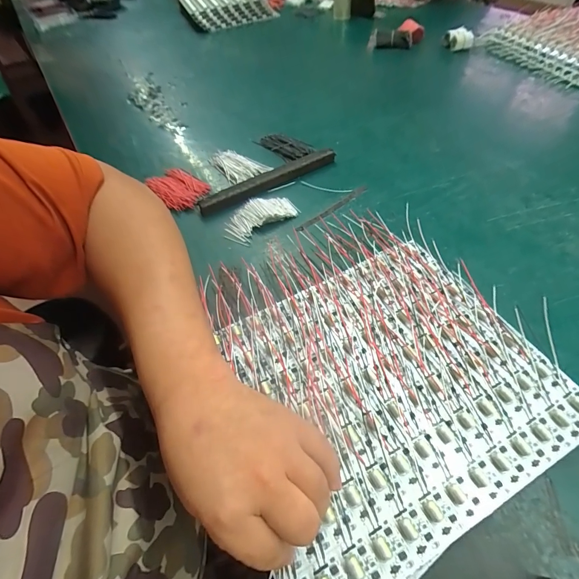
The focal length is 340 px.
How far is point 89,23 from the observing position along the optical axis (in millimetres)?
1442

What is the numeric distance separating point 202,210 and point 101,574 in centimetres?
41.5

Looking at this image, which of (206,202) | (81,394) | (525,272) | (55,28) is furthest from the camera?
(55,28)

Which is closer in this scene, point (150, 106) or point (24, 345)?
point (24, 345)

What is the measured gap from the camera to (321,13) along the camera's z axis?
1227 mm

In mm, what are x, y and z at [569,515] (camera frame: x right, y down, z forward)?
(212, 171, 254)

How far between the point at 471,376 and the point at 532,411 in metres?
0.052

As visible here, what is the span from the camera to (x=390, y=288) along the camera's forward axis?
369 mm

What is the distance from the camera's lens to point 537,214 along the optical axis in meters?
0.467

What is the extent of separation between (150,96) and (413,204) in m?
0.711

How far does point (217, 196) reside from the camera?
19.72 inches

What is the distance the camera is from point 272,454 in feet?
0.651

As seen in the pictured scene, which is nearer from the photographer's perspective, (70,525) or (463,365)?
(70,525)

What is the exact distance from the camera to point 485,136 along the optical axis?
1.942ft

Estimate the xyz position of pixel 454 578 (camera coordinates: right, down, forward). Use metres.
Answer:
(0.116, 0.203, 0.236)

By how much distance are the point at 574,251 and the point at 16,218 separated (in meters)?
0.578

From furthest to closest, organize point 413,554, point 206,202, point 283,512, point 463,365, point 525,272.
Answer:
point 206,202 → point 525,272 → point 463,365 → point 413,554 → point 283,512

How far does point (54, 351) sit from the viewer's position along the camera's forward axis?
10.08 inches

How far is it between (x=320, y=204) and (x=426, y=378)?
29.5 centimetres

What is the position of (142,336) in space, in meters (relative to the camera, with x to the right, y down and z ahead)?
(-0.106, 0.034, 0.243)

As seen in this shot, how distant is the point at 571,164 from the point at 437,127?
0.720 ft

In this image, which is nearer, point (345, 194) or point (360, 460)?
point (360, 460)

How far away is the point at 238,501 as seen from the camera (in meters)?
0.183
